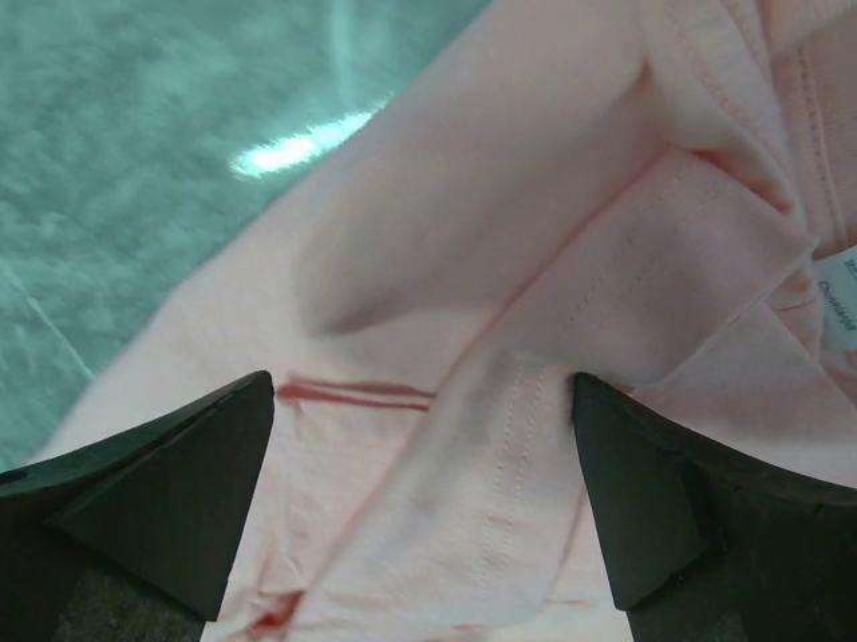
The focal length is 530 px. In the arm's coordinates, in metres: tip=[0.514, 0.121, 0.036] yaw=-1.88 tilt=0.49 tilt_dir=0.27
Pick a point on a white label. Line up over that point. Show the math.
White label: pixel (834, 270)
Spot straight below the gripper: (443, 345)
Error right in the image ≈ 0.097 m
Error up in the image ≈ 0.039 m
Image right, in the arm's axes = (cos(yaw), sin(yaw)) = (cos(-1.88), sin(-1.88)) = (-0.304, -0.953)
Image up, in the arm's axes = (-sin(yaw), cos(yaw)) = (0.953, -0.304)
Move = error right · image right + error up · image up = 0.097 · (-0.304, -0.953) + 0.039 · (0.953, -0.304) = (0.008, -0.104) m
Goal = tip + move = (0.514, 0.121) + (0.008, -0.104) = (0.522, 0.017) m
Distance to move = √(0.008² + (-0.104)²) = 0.104 m
Lined up already (within 0.02 m)? 0.104 ≥ 0.02, so no
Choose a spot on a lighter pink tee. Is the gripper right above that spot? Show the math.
Lighter pink tee: pixel (608, 187)
Spot straight below the gripper: (443, 345)
Error right in the image ≈ 0.043 m
Error up in the image ≈ 0.053 m
Image right, in the arm's axes = (cos(yaw), sin(yaw)) = (cos(-1.88), sin(-1.88)) = (-0.304, -0.953)
Image up, in the arm's axes = (-sin(yaw), cos(yaw)) = (0.953, -0.304)
Move = error right · image right + error up · image up = 0.043 · (-0.304, -0.953) + 0.053 · (0.953, -0.304) = (0.037, -0.057) m
Goal = tip + move = (0.514, 0.121) + (0.037, -0.057) = (0.551, 0.064) m
Distance to move = √(0.037² + (-0.057)²) = 0.068 m
Lined up (within 0.02 m)? 0.068 ≥ 0.02, so no
